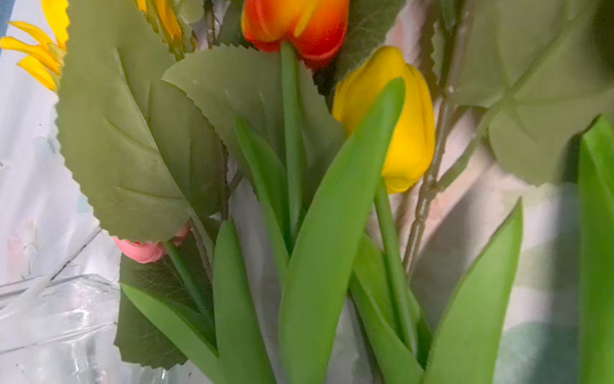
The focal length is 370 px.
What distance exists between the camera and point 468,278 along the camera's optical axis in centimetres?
10.2

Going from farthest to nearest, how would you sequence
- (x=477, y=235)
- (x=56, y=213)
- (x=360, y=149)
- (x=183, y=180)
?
(x=56, y=213) → (x=183, y=180) → (x=477, y=235) → (x=360, y=149)

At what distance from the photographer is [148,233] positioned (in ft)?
0.452

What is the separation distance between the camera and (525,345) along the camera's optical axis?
0.115 metres

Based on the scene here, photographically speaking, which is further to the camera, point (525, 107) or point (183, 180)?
point (183, 180)

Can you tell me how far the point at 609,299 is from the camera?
0.098 meters

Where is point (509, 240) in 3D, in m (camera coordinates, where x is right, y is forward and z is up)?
(0.055, 0.103, -0.013)

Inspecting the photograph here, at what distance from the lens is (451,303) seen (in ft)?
0.336

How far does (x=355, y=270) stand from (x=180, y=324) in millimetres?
76

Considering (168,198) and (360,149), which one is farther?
(168,198)

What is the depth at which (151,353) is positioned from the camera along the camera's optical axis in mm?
145

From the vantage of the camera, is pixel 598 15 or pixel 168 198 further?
pixel 168 198

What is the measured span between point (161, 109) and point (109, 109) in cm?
1.9

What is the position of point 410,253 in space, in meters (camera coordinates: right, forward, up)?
(0.036, 0.131, -0.022)

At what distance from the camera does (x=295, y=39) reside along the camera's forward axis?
0.123 metres

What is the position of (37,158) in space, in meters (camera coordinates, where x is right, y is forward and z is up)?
(-0.200, 0.264, 0.022)

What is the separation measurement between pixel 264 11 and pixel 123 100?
0.057 meters

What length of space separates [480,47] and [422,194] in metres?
0.044

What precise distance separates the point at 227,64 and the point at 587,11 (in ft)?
0.352

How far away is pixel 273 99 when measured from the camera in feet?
0.448

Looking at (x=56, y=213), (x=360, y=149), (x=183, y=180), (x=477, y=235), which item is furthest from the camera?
(x=56, y=213)

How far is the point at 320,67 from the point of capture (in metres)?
0.135

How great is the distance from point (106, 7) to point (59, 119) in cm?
3.9
